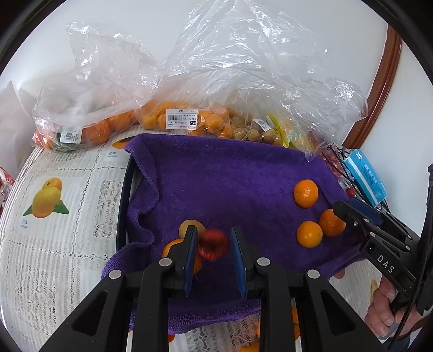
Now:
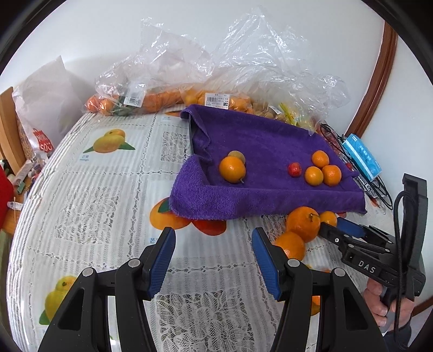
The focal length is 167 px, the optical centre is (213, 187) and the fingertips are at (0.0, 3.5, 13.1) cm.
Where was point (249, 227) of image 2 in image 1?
[206, 334]
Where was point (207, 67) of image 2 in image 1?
[152, 77]
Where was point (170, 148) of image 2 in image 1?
[106, 213]
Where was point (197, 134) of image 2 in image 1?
[143, 186]
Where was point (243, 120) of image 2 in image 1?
[214, 149]
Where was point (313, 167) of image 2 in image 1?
[309, 221]
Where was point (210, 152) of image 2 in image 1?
[158, 216]
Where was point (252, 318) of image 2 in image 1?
out of view
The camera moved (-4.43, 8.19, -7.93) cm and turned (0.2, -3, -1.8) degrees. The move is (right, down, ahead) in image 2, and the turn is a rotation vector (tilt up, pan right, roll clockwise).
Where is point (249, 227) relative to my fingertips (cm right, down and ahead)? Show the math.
In image 1: (206, 334)
Lens distortion: too large to triangulate
Depth ≈ 18.1 cm
Right of the camera = (x - centre x) × depth / focal length = (249 - 213) × 18.1 / 167 = 3.9 cm
Down from the camera = (y - centre y) × depth / focal length = (227 - 187) × 18.1 / 167 = 4.3 cm
Offset = (right, down, depth) - fingertips = (3.9, 4.3, 18.1) - (0.0, 3.5, 13.1) = (3.9, 0.8, 5.0) cm
Is that point where the fingertips would close? no
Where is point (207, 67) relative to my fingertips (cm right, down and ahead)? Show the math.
In image 1: (152, 77)
Lens distortion: too large to triangulate
Depth ≈ 22.3 cm
Right of the camera ≈ -1.0 cm
Down from the camera ≈ -20.0 cm
Offset = (right, down, depth) - fingertips = (-1.0, -20.0, 22.3) - (0.0, 3.5, 13.1) = (-1.0, -23.5, 9.2) cm
Is that point where the fingertips would close? no
